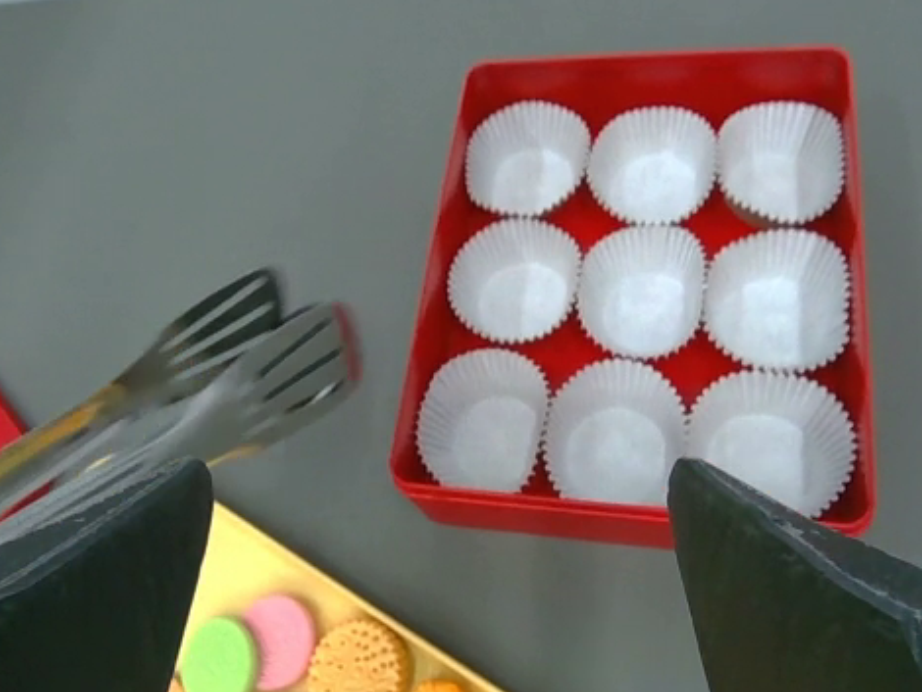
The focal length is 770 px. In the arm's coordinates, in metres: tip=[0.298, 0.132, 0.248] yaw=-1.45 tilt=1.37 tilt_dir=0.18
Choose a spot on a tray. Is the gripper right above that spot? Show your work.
Tray: pixel (250, 565)
Going straight down, the gripper lands at: (559, 648)
Error right in the picture ≈ -0.157 m
Error up in the picture ≈ 0.044 m
Picture right, in the arm's axes = (cos(yaw), sin(yaw)) = (cos(-1.45), sin(-1.45)) = (0.121, -0.993)
Picture up, in the arm's axes = (-sin(yaw), cos(yaw)) = (0.993, 0.121)
Move = error right * picture right + error up * picture up = -0.157 * (0.121, -0.993) + 0.044 * (0.993, 0.121) = (0.025, 0.161) m
Goal = tip + move = (0.298, 0.132) + (0.025, 0.161) = (0.323, 0.293) m
Distance to move = sqrt(0.025^2 + 0.161^2) = 0.163 m
Lined up (within 0.02 m)? 0.163 >= 0.02, so no
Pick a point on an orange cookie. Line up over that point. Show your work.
Orange cookie: pixel (359, 669)
Going straight down, the gripper lands at: (559, 648)
Error right in the picture ≈ -0.091 m
Error up in the picture ≈ -0.008 m
Picture right, in the arm's axes = (cos(yaw), sin(yaw)) = (cos(-1.45), sin(-1.45)) = (0.121, -0.993)
Picture up, in the arm's axes = (-sin(yaw), cos(yaw)) = (0.993, 0.121)
Move = error right * picture right + error up * picture up = -0.091 * (0.121, -0.993) + (-0.008) * (0.993, 0.121) = (-0.019, 0.089) m
Goal = tip + move = (0.298, 0.132) + (-0.019, 0.089) = (0.279, 0.221) m
Distance to move = sqrt((-0.019)^2 + 0.089^2) = 0.091 m
Lined up before the move (within 0.02 m)? 0.091 >= 0.02, so no
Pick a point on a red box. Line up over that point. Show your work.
Red box: pixel (707, 81)
Going straight down, the gripper lands at: (559, 648)
Error right in the picture ≈ 0.102 m
Error up in the picture ≈ 0.288 m
Picture right, in the arm's axes = (cos(yaw), sin(yaw)) = (cos(-1.45), sin(-1.45)) = (0.121, -0.993)
Picture up, in the arm's axes = (-sin(yaw), cos(yaw)) = (0.993, 0.121)
Move = error right * picture right + error up * picture up = 0.102 * (0.121, -0.993) + 0.288 * (0.993, 0.121) = (0.298, -0.066) m
Goal = tip + move = (0.298, 0.132) + (0.298, -0.066) = (0.596, 0.066) m
Distance to move = sqrt(0.298^2 + (-0.066)^2) = 0.305 m
Lined up before the move (within 0.02 m)? 0.305 >= 0.02, so no
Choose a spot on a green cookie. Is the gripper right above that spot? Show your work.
Green cookie: pixel (218, 663)
Going straight down, the gripper lands at: (559, 648)
Error right in the picture ≈ -0.163 m
Error up in the picture ≈ -0.004 m
Picture right, in the arm's axes = (cos(yaw), sin(yaw)) = (cos(-1.45), sin(-1.45)) = (0.121, -0.993)
Picture up, in the arm's axes = (-sin(yaw), cos(yaw)) = (0.993, 0.121)
Move = error right * picture right + error up * picture up = -0.163 * (0.121, -0.993) + (-0.004) * (0.993, 0.121) = (-0.024, 0.161) m
Goal = tip + move = (0.298, 0.132) + (-0.024, 0.161) = (0.274, 0.293) m
Distance to move = sqrt((-0.024)^2 + 0.161^2) = 0.163 m
Lined up (within 0.02 m)? 0.163 >= 0.02, so no
